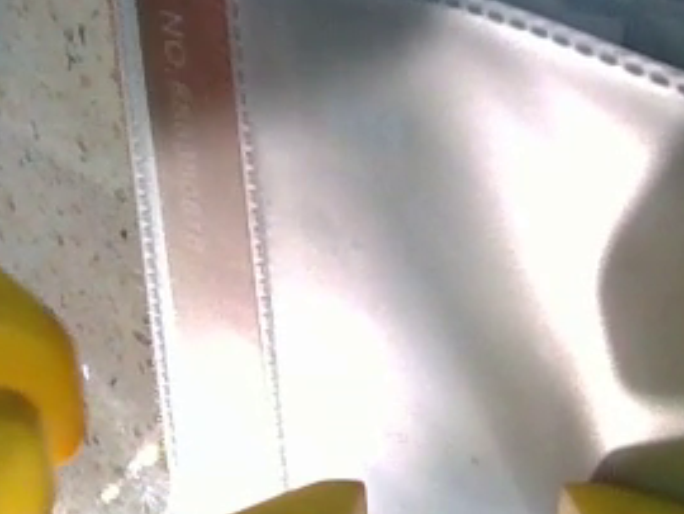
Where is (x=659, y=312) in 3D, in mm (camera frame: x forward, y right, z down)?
(75, 24, 4)

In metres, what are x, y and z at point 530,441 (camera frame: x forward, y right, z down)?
(0.092, 0.017, 0.017)

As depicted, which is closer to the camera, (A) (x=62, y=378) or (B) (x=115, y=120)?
(A) (x=62, y=378)

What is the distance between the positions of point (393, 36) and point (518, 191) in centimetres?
1.6

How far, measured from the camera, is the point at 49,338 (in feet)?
0.352

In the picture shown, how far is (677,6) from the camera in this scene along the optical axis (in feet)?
0.206

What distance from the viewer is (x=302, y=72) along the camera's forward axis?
0.288 ft

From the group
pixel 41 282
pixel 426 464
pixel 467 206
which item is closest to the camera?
pixel 467 206

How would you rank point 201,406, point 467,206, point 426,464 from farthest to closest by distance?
point 201,406, point 426,464, point 467,206

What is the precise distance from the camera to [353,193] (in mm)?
91

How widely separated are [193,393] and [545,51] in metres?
0.072

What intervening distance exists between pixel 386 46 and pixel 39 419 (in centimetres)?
4.8

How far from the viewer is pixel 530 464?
93 mm

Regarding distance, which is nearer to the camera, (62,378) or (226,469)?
(62,378)

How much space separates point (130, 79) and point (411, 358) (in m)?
0.041

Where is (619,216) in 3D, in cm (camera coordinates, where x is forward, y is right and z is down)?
(7.3, 2.1, -0.3)

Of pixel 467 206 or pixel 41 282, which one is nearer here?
pixel 467 206

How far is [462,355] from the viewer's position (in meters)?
0.092

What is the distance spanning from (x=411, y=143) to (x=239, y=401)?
4.9cm

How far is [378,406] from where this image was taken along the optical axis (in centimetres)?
10.4

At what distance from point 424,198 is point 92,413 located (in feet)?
0.431

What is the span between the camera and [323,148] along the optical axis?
9.1 centimetres

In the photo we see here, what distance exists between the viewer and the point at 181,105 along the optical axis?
101 mm
